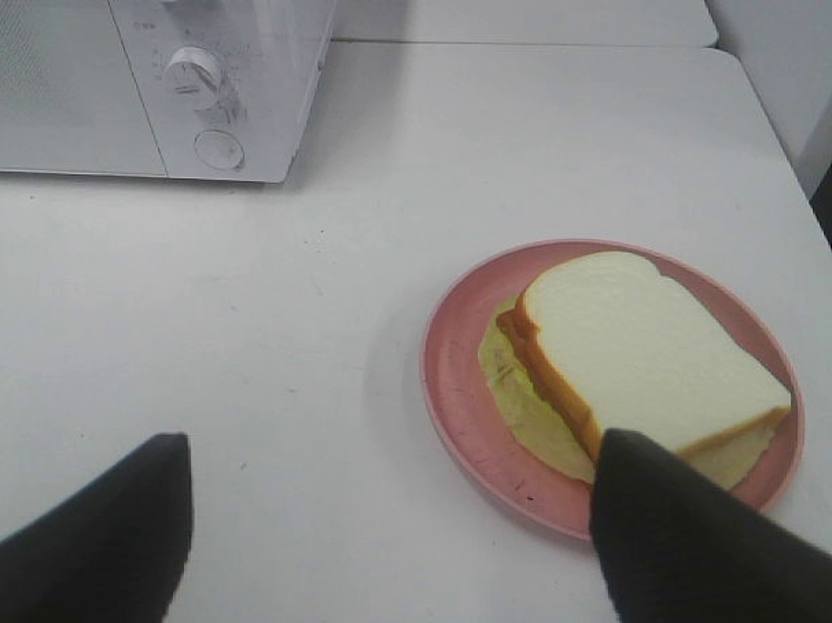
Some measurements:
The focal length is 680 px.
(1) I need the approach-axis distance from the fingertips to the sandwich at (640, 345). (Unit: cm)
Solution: approximately 23.6 centimetres
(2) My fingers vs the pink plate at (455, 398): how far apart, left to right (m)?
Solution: 0.042 metres to the right
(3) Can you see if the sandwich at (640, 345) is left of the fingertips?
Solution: no
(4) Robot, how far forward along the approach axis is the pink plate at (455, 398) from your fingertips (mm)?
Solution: approximately 254 millimetres
